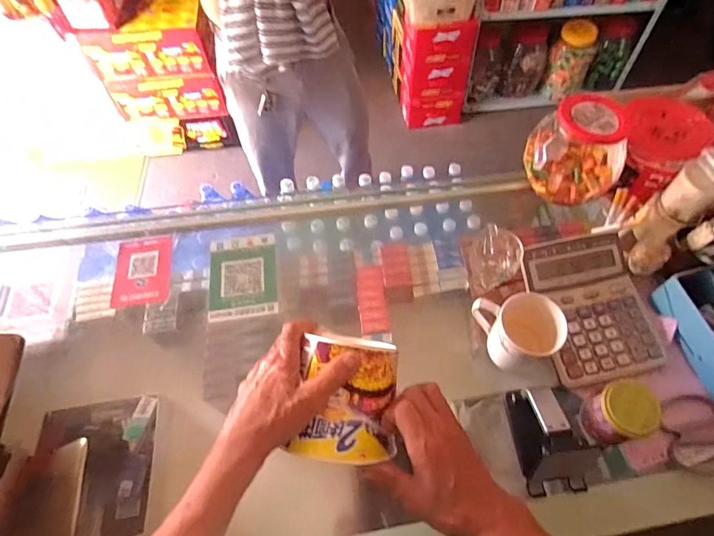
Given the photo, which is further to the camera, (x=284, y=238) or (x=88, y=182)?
(x=88, y=182)

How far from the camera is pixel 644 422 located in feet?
1.44

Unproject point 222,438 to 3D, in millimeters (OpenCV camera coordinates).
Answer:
(-117, 151, 388)

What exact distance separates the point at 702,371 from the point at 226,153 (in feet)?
6.40

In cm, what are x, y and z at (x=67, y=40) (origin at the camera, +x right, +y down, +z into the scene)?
(-101.9, -80.5, 160.4)

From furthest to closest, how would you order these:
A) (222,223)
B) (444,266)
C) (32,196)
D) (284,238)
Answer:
(32,196) → (284,238) → (444,266) → (222,223)

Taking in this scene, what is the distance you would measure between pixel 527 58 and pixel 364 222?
1401 millimetres

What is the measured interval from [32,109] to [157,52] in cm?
53.0

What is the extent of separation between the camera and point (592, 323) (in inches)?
21.91

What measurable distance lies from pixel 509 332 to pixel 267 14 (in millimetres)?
831

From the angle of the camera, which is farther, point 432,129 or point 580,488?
point 432,129

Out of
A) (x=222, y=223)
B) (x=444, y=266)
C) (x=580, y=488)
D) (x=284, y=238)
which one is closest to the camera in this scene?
(x=580, y=488)

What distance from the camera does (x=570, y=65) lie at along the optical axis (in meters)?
1.85

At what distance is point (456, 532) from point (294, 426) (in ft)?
0.57

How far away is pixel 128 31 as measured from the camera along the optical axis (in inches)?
63.94

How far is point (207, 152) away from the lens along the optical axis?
79.20 inches

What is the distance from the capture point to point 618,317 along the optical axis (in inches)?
22.15

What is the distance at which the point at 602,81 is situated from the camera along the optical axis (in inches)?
74.76

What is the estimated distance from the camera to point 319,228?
1.04m

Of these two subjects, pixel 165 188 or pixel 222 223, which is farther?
pixel 165 188

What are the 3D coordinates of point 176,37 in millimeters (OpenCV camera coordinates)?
(-652, -840, 1615)

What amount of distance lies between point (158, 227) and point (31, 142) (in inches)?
57.83

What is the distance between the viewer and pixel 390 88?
2.14 meters
